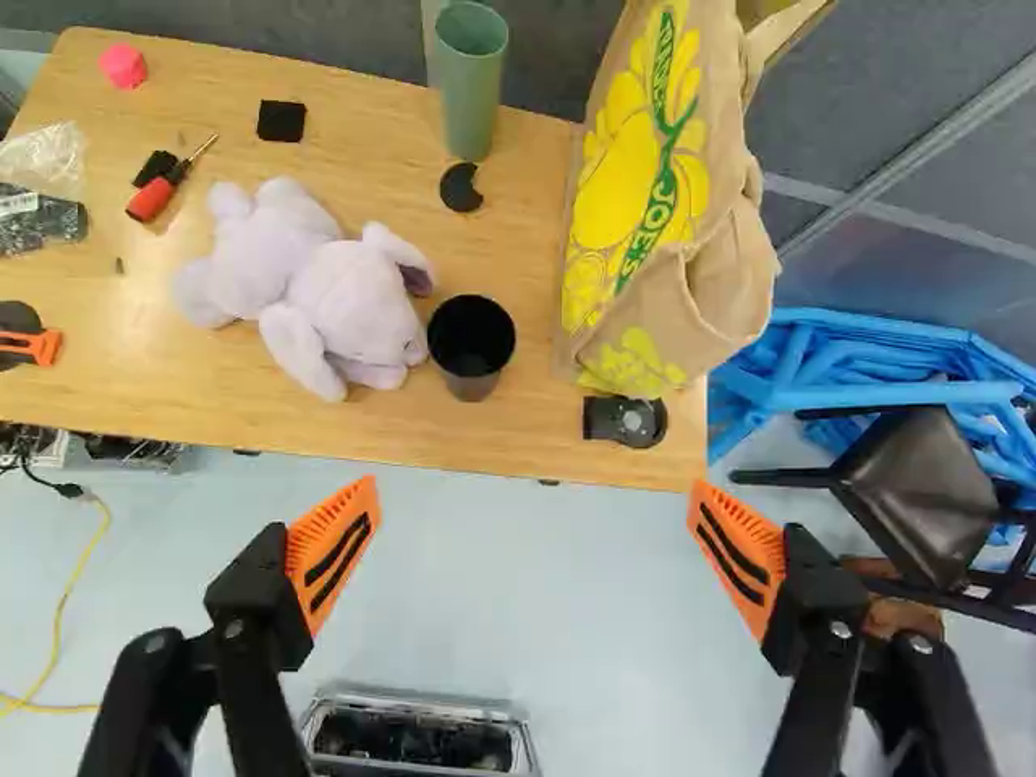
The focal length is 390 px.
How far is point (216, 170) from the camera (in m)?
0.54
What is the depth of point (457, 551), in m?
1.14
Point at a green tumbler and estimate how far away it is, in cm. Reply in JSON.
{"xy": [470, 80], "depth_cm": 47.1}
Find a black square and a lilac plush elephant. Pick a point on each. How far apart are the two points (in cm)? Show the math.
Black square: pixel (280, 118), depth ≈ 56.0 cm
Lilac plush elephant: pixel (322, 293), depth ≈ 36.2 cm
Difference in the image plane ≈ 36.2 cm
Depth difference = 56.0 - 36.2 = 19.8 cm
Straight-line distance = √(difference in the image plane² + depth difference²) = √(36.2² + 19.8²) = 41.3 cm
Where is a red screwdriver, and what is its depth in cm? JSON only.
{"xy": [159, 195], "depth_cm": 49.9}
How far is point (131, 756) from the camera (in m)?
0.07
